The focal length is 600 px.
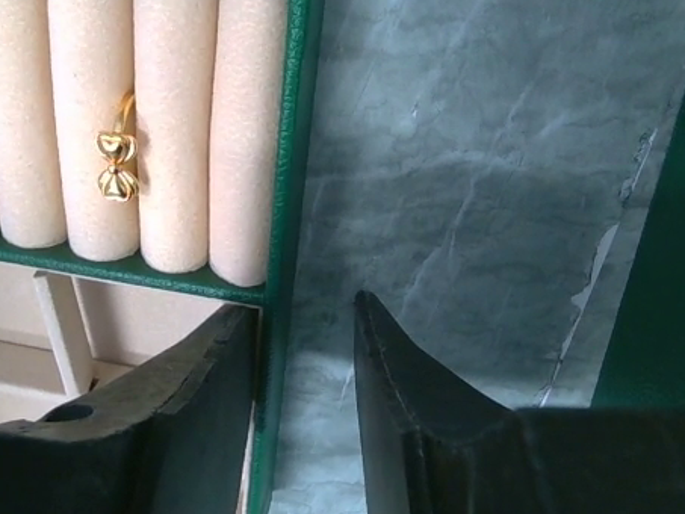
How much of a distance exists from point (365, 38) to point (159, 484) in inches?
3.62

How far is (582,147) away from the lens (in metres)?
0.126

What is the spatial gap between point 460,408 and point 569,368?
0.282 ft

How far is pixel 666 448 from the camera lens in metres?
0.033

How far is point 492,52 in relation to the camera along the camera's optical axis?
0.391 ft

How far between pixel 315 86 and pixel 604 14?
0.192 ft

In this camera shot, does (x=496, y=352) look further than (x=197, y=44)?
Yes

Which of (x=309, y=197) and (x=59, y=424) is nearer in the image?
(x=59, y=424)

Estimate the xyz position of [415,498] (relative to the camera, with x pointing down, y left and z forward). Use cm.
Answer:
(2.2, -0.6, 5.4)

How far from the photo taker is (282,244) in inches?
4.89

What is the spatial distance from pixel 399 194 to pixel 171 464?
0.271 feet

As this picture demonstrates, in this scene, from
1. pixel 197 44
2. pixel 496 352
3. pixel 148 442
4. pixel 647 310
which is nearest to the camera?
pixel 148 442

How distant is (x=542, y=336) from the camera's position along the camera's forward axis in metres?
0.150

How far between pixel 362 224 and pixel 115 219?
5.5 centimetres

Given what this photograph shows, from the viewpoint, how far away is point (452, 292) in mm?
147

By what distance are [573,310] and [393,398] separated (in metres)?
0.079

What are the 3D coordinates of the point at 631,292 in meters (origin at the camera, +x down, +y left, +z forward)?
(0.008, -0.066, 0.139)

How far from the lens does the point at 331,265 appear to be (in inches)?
5.80

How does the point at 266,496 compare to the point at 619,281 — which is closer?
the point at 619,281

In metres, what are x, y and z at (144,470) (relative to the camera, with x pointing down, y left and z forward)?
(0.022, 0.021, 0.062)

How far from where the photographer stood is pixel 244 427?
0.424ft

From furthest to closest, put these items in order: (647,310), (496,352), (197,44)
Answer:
(496,352)
(647,310)
(197,44)

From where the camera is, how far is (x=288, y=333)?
0.155 metres
